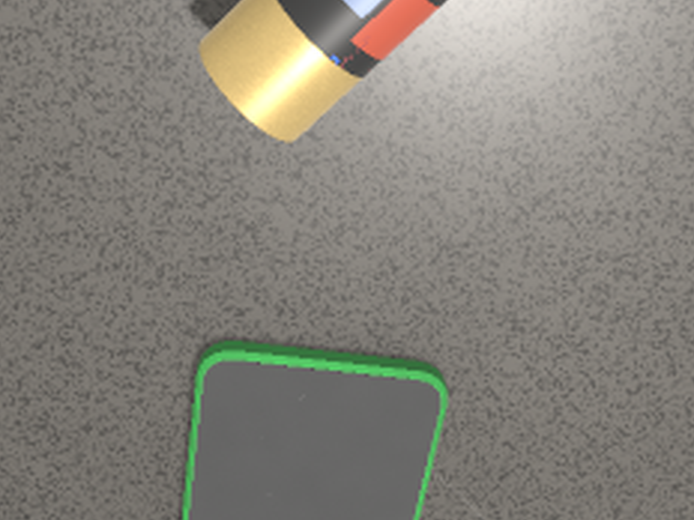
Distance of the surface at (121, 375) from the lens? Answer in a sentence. The distance from the camera to the surface at (121, 375) is 32.9 centimeters.
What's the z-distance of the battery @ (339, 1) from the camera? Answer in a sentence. The camera is separated from the battery @ (339, 1) by 23.9 centimeters.
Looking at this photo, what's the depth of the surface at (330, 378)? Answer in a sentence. The camera is separated from the surface at (330, 378) by 32.1 centimeters.
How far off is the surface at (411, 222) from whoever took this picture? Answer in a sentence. The surface at (411, 222) lies at roughly 30.5 centimeters from the camera.
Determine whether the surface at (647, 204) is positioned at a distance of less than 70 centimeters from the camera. Yes
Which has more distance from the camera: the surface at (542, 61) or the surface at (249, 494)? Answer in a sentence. Looking at the surface at (249, 494) and the surface at (542, 61), the one further back is the surface at (249, 494).
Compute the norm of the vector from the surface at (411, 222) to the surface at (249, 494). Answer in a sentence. The surface at (411, 222) and the surface at (249, 494) are 10.3 centimeters apart.
